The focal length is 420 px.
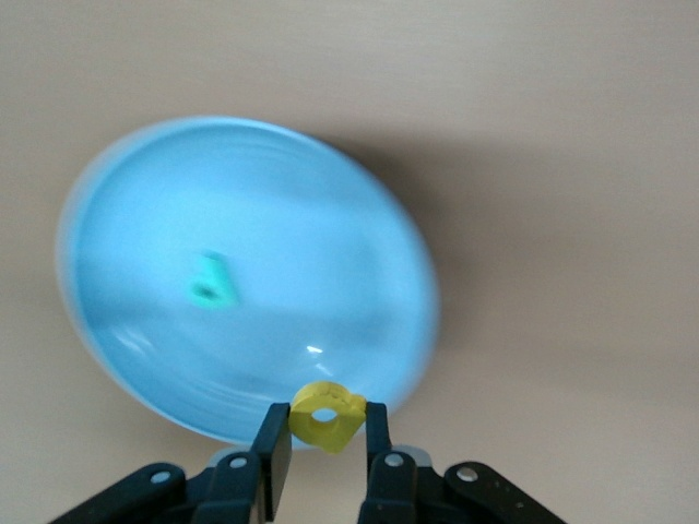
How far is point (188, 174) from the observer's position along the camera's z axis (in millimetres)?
217

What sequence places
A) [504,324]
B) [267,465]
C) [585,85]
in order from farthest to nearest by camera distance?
[504,324] → [585,85] → [267,465]

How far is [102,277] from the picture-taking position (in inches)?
9.30

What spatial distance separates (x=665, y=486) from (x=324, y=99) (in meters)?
0.333

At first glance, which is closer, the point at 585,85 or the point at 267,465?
the point at 267,465

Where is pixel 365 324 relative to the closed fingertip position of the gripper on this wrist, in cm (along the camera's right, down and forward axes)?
(1.7, -2.9, 8.0)

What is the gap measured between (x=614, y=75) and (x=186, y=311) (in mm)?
254

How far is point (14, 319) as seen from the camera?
27.3 cm

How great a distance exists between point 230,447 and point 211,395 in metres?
0.057

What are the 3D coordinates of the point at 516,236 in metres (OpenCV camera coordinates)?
(0.086, -0.016, 0.224)

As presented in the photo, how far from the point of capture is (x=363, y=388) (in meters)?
0.254

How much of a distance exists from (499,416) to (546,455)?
0.159 feet

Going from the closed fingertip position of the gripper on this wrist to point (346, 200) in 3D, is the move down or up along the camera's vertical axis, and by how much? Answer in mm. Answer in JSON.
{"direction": "up", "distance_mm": 96}

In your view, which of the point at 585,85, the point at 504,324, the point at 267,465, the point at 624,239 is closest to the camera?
the point at 267,465

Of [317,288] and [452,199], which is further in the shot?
[317,288]

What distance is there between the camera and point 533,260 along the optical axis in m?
0.228

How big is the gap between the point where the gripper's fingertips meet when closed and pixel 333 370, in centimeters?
9.4

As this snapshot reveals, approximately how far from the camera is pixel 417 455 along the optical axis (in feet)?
0.666

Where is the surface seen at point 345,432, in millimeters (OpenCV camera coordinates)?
(-3, 60, 153)

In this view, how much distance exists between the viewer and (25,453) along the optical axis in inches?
12.79

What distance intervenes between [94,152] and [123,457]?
0.231 metres

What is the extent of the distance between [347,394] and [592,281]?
15.7 centimetres

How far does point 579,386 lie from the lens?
0.259 meters

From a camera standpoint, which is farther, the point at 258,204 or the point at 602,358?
the point at 602,358

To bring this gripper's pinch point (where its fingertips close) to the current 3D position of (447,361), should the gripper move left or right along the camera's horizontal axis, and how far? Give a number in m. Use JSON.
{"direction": "right", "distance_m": 0.068}

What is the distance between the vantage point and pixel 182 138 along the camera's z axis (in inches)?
7.92

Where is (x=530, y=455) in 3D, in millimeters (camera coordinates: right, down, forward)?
(120, 129, 285)
